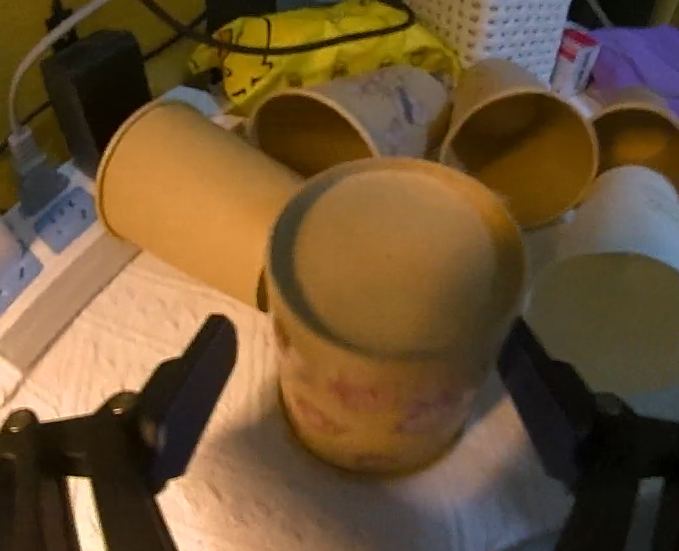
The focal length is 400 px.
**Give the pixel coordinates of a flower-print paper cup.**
<385, 318>

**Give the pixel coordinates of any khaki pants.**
Can't see any khaki pants.

